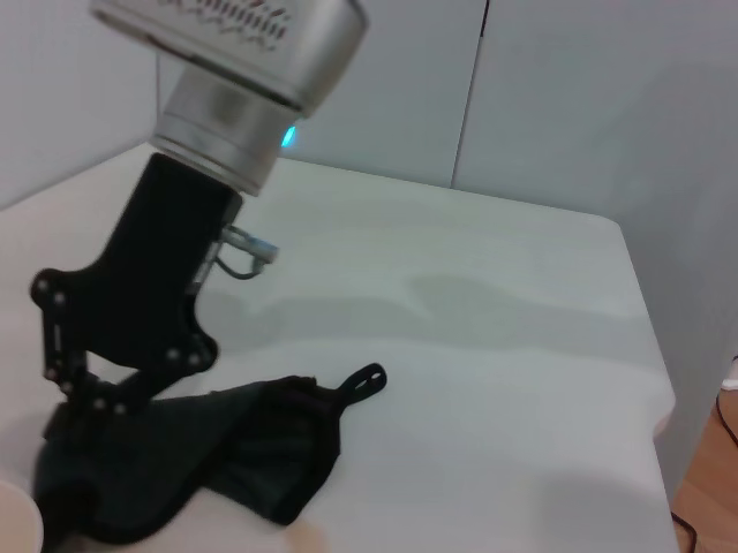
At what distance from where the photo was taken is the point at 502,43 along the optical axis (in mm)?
784

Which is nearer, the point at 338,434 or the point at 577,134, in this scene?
the point at 338,434

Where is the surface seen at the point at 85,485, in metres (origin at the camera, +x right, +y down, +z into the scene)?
(-0.144, 0.108, 0.371)

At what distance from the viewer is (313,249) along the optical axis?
0.673m

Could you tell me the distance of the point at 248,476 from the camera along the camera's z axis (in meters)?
0.393

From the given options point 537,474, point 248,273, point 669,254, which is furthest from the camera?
point 669,254

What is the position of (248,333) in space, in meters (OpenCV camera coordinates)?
(-0.084, 0.040, 0.526)

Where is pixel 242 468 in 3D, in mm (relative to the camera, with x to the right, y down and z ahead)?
(-67, 107, 398)

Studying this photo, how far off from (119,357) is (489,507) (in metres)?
0.217

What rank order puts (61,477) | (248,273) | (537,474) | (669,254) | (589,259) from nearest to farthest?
(61,477) → (537,474) → (248,273) → (589,259) → (669,254)

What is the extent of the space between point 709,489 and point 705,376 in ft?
2.657

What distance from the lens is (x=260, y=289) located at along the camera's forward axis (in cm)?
58.9

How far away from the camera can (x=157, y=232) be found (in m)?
0.331

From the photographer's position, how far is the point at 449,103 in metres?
0.831

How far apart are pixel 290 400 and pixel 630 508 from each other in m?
0.212

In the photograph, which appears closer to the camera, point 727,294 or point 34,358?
point 34,358

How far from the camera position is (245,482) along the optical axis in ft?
1.274

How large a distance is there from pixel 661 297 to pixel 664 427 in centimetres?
42.0

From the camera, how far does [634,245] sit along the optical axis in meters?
0.859

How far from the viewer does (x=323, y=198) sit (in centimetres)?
80.1

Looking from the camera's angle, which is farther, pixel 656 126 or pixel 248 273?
pixel 656 126

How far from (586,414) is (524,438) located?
6.2 centimetres

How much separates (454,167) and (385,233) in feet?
0.608
